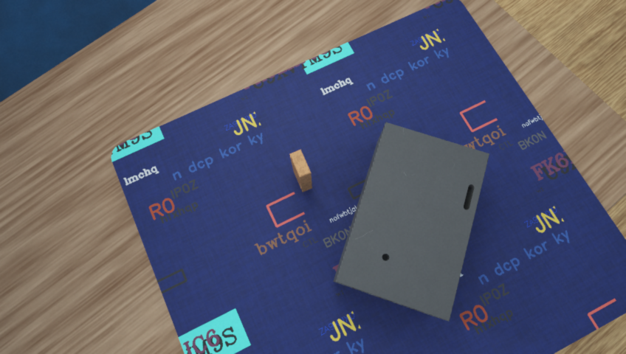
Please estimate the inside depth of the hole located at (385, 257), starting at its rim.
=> 0.9cm
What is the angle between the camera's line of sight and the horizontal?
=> 75 deg
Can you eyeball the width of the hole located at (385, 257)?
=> 0.6cm
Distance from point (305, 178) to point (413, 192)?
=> 9.8cm
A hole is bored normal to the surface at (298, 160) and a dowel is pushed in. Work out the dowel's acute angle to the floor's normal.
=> 1 deg
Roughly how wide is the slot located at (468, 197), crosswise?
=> 0.5cm
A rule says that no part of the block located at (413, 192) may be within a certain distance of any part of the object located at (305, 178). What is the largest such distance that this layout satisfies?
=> 5.0cm
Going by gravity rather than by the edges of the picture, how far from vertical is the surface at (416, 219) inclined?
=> 90 deg
